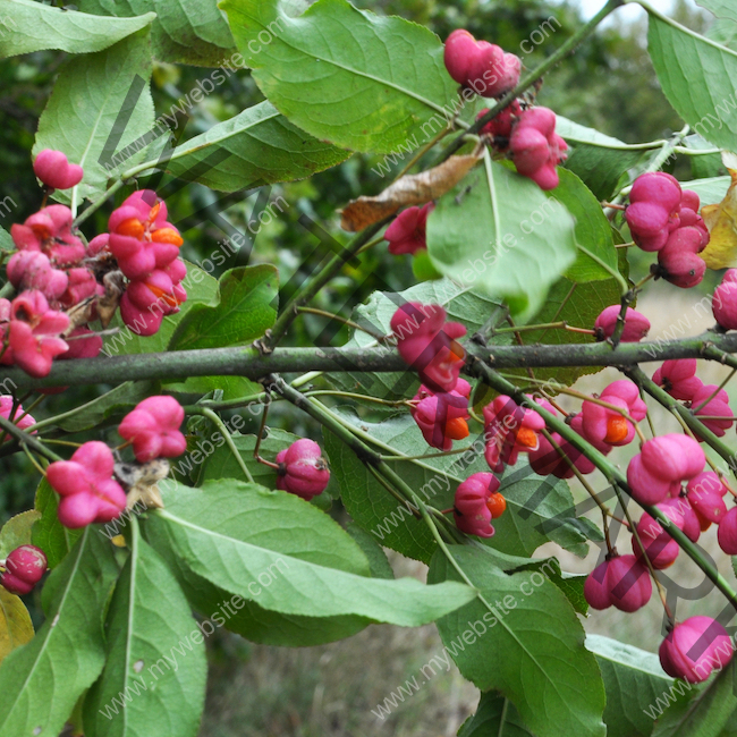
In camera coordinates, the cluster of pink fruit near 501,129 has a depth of 0.175m.
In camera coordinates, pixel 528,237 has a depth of 0.163m.
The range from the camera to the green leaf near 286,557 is 0.177m.
